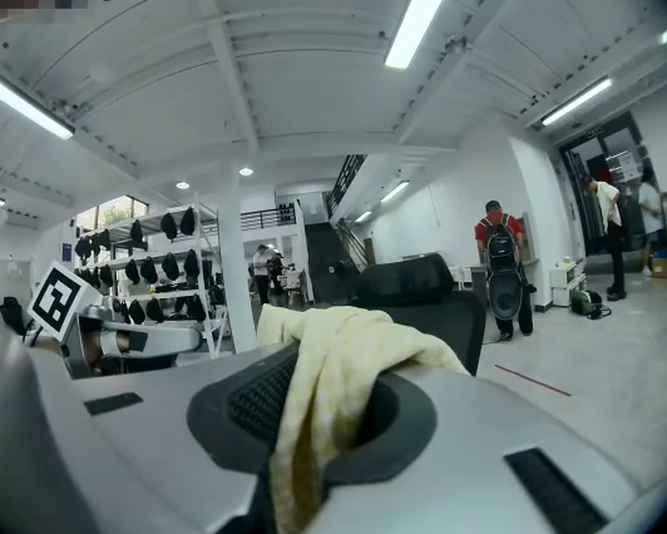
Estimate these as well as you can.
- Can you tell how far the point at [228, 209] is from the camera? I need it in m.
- 2.057 m
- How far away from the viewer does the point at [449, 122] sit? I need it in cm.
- 214.2 cm
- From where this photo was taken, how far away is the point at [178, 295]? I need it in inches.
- 59.4 in
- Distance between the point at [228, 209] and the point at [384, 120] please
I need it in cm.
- 239.2 cm
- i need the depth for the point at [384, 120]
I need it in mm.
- 2128 mm
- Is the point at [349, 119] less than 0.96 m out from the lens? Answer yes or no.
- no
